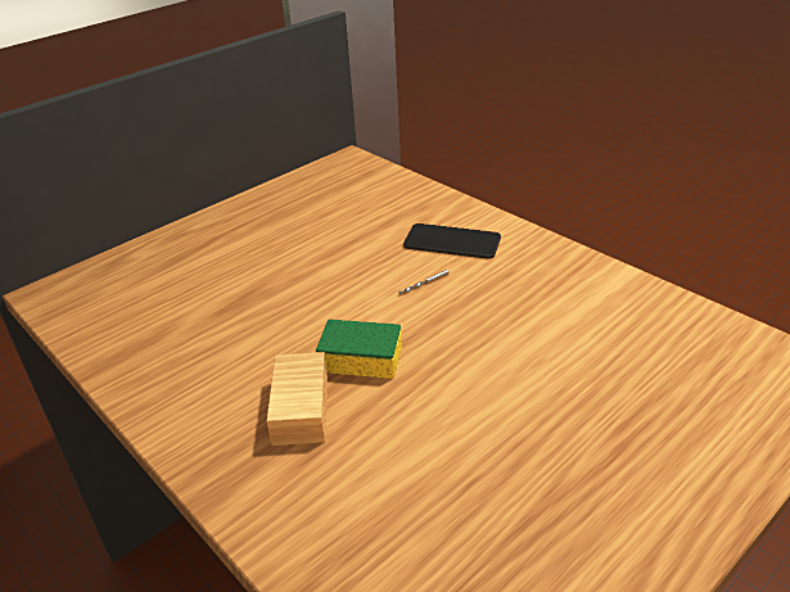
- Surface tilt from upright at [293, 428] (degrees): 0
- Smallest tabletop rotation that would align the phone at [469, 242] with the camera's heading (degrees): 71
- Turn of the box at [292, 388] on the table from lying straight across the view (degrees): 87
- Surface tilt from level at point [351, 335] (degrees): 0
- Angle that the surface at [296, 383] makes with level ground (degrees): 0
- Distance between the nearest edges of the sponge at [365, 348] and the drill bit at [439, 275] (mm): 114
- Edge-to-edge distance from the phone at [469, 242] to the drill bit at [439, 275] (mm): 51
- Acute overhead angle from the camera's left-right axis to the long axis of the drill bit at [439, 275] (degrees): 35
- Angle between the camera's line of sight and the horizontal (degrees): 36
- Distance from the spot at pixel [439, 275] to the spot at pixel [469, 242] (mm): 103
